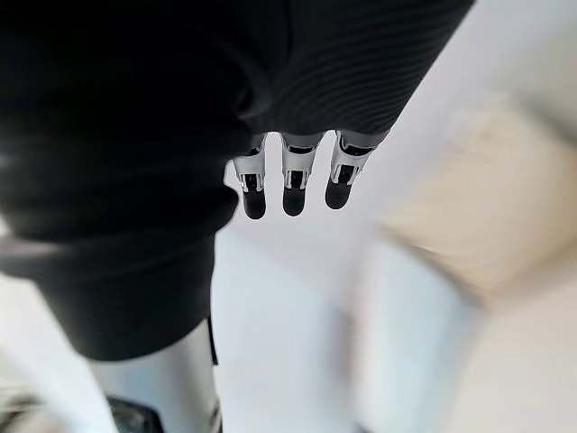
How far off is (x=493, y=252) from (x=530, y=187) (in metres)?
0.15

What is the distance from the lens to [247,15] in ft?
0.15

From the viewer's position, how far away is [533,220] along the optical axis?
0.50m

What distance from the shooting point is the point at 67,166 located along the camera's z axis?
42 mm

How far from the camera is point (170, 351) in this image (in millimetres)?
64

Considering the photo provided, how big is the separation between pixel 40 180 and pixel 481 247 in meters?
0.72

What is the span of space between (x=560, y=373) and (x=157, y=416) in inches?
23.59

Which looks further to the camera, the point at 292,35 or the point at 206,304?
the point at 206,304

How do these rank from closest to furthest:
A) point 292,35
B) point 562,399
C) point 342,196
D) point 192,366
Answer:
point 292,35, point 192,366, point 342,196, point 562,399

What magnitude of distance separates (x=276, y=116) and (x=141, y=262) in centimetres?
4.8

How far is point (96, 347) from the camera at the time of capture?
5.4 centimetres

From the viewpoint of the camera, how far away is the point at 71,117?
4.0 cm

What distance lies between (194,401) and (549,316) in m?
0.68

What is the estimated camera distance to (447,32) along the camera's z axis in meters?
0.06

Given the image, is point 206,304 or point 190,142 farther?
point 206,304

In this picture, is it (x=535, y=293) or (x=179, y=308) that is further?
(x=535, y=293)

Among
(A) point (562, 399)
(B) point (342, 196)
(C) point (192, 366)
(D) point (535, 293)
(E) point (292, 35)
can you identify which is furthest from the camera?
(D) point (535, 293)

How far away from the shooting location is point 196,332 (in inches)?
2.80

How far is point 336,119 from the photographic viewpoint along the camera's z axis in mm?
74

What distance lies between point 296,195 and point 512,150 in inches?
22.99

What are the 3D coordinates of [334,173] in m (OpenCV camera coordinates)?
(0.035, -0.034, 0.172)

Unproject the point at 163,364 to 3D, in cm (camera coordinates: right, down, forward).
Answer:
(-2.7, 3.1, 6.2)

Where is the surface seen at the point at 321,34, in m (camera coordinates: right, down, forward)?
(0.007, -0.034, 0.047)
